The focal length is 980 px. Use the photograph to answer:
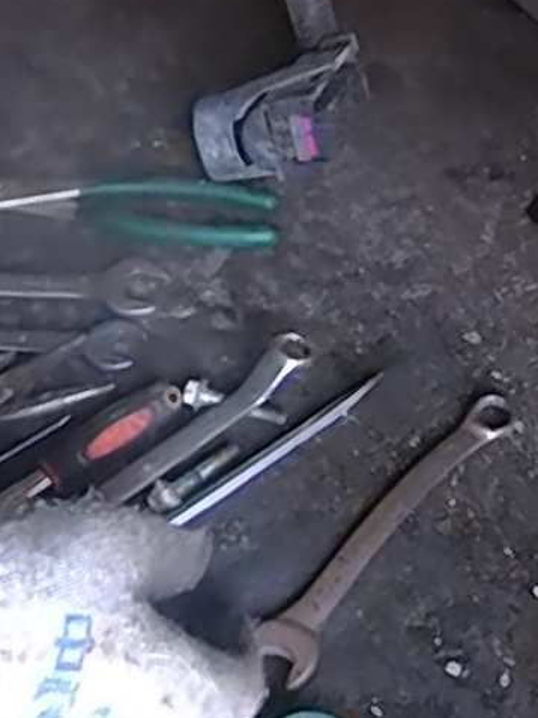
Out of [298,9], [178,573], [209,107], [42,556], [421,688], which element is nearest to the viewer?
[42,556]

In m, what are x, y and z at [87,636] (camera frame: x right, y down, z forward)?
(-0.047, 0.073, 0.255)

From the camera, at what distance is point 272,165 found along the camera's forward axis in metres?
0.50

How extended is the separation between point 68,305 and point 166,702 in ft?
0.82

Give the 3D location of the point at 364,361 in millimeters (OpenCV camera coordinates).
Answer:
(45, 1, 461)

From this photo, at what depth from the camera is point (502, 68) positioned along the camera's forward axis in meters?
0.61

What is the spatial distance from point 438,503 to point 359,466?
3.6 centimetres

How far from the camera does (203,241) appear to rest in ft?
1.66

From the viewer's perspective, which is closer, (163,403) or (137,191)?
(163,403)

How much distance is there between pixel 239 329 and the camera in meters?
0.47

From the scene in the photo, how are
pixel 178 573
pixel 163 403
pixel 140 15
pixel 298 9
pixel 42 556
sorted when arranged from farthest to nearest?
pixel 140 15
pixel 298 9
pixel 163 403
pixel 178 573
pixel 42 556

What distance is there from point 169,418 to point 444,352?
0.438 feet

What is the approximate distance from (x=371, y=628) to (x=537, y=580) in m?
0.07

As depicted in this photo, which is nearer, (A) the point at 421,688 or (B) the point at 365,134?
(A) the point at 421,688

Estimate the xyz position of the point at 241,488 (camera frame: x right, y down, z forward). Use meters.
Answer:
(-0.012, 0.055, 0.412)

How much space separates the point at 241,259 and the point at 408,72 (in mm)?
195

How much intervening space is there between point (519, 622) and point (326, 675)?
7.8cm

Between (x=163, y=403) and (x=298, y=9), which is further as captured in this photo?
(x=298, y=9)

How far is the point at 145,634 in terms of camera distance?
0.27m

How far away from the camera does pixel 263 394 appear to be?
0.42m

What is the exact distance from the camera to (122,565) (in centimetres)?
27.4

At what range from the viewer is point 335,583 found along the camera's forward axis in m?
0.38

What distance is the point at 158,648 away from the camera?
27.2cm
